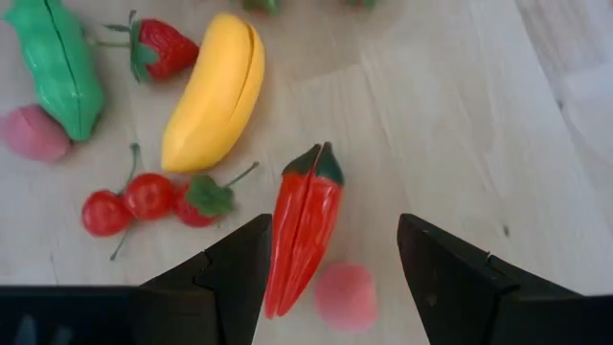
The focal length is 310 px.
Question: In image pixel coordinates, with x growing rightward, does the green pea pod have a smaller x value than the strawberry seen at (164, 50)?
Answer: Yes.

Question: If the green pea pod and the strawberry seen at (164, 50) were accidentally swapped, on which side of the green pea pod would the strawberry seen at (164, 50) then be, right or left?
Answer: Left.

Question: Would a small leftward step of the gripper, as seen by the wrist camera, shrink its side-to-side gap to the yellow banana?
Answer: Yes.

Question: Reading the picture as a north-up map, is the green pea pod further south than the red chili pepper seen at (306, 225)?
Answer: No.

